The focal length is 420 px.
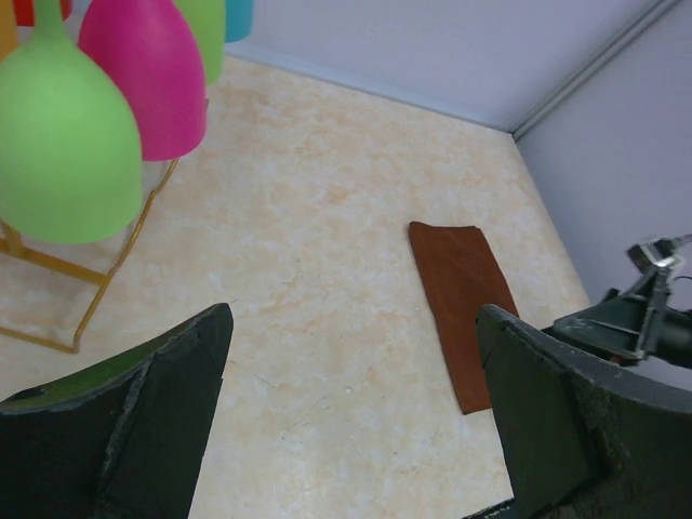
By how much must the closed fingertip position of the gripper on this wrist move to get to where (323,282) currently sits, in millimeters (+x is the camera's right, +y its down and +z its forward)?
(-37, 10, 404)

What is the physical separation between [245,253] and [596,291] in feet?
2.454

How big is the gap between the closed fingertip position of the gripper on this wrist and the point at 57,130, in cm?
17.2

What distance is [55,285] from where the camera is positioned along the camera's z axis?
401 millimetres

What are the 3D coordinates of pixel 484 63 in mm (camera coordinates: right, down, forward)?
(270, -399, 848)

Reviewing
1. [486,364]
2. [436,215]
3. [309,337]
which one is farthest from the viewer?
[436,215]

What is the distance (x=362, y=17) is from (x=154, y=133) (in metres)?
0.549

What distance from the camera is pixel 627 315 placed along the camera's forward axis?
0.437 m

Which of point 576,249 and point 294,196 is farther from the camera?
point 576,249

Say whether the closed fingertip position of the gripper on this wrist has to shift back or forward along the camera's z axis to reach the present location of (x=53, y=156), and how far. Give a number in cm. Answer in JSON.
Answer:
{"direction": "forward", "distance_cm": 5.7}

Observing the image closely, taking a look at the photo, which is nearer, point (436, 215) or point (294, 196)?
point (294, 196)

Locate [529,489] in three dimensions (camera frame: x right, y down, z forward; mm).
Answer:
(45, 57, 105)

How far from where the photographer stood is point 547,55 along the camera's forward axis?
86.5cm

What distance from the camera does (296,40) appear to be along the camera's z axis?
2.338ft

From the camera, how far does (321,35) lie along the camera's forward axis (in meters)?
0.715

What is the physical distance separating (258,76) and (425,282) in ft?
1.386

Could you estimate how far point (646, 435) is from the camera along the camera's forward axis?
0.205ft

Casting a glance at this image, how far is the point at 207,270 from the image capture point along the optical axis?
48.2cm

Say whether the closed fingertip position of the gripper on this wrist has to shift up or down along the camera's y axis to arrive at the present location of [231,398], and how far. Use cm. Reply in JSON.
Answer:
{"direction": "down", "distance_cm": 12.3}

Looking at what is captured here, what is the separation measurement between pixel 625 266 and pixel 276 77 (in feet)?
2.480

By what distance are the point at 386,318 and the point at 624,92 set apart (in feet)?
2.340

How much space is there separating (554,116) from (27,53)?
103.2 cm

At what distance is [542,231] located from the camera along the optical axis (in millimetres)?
876

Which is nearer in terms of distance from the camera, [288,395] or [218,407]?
[218,407]

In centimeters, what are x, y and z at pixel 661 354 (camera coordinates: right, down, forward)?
(34.0, 10.3, 45.8)

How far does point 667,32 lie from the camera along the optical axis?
0.789m

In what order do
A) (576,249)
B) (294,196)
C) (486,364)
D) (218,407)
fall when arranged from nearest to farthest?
(486,364) → (218,407) → (294,196) → (576,249)
